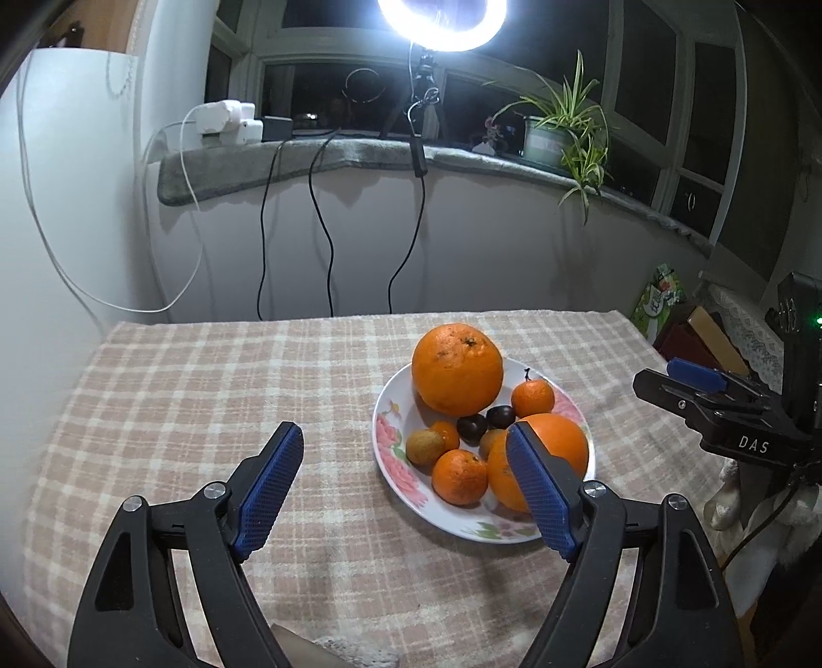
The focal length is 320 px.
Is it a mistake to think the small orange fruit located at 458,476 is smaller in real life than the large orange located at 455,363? no
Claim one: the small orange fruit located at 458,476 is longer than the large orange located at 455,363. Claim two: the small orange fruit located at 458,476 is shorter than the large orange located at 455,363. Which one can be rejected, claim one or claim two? claim one
